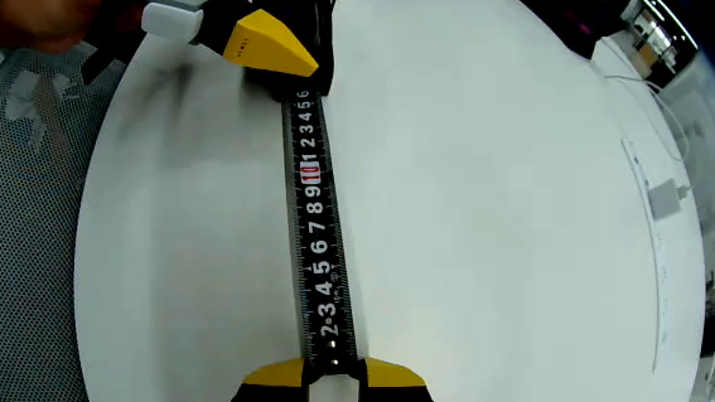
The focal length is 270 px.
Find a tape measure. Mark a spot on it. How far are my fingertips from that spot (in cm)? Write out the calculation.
Where the fingertips would meet: at (342, 349), depth ≈ 12.5 cm
Tape measure: at (319, 257), depth ≈ 12.0 cm
Ahead = object depth - fingertip depth = 12.0 - 12.5 = -0.5 cm
Right of the fingertips ≈ -1.1 cm
Down from the fingertips ≈ -4.8 cm
Distance = √(ahead² + right² + down²) = √((-0.5)² + (-1.1)² + (-4.8)²) = 4.9 cm
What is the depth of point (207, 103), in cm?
16.8
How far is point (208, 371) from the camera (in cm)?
12.2
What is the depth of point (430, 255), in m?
0.14
